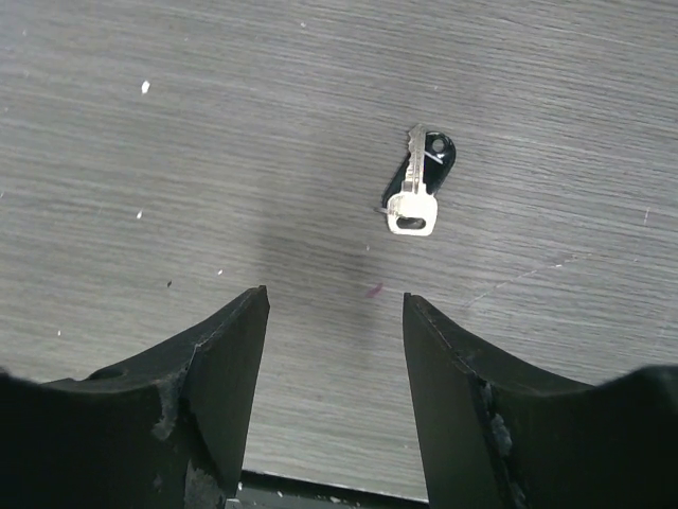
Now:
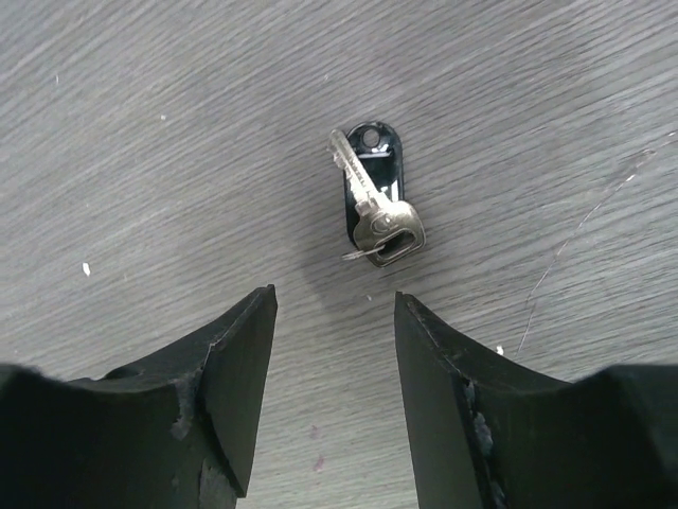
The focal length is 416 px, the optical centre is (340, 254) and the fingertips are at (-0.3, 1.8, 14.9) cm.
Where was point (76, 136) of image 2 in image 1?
out of view
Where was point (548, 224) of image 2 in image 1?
[503, 265]
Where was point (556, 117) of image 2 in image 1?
[544, 206]
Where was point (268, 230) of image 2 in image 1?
[326, 158]
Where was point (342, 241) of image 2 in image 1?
[375, 199]
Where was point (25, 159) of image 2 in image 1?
out of view
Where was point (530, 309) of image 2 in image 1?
[461, 311]
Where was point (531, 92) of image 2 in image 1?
[540, 183]
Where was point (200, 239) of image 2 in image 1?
[269, 130]
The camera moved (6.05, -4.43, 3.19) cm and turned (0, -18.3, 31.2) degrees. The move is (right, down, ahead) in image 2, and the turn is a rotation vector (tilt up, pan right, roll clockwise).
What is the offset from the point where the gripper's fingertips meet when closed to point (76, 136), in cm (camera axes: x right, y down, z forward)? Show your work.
Same point in image 1: out of view, so can't triangulate
Depth ≈ 17.9 cm
Right of the camera = (x - centre x) × depth / focal length = (76 - 340) × 17.9 / 416 = -11.4 cm
Down from the camera = (y - centre y) × depth / focal length = (136 - 254) × 17.9 / 416 = -5.1 cm
From the fingertips = (right, down, depth) - fingertips = (-11.4, -5.1, 17.9) - (-0.3, 1.8, 14.9) = (-11.1, -6.9, 3.0) cm
If I closed now, would that point be between the fingertips? no
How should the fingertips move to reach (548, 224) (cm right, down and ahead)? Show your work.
Same point in image 1: (503, 265)
Lens distortion: small
Without the rotation = (503, 265) rotated by (0, 18.3, -31.2) degrees = (654, 123)
Shift in x = 654 - 548 = 106 px
Pixels from centre = 654 - 340 = 314 px
Depth = (focal length × move right - pixels from centre × move ahead) / shift = (416 × 6.05 - 314 × 3.19) / 106 = (2516.8 - 1001.66) / 106 = 1515.14 / 106 = 14.3 cm
Right of the camera = (x - centre x) × depth / focal length = (548 - 340) × 14.3 / 416 = 7.2 cm
Down from the camera = (y - centre y) × depth / focal length = (224 - 254) × 14.3 / 416 = -1.0 cm
From the fingertips = (right, down, depth) - fingertips = (7.2, -1.0, 14.3) - (-0.3, 1.8, 14.9) = (7.5, -2.8, -0.6) cm
If I closed now, would that point be between the fingertips? no
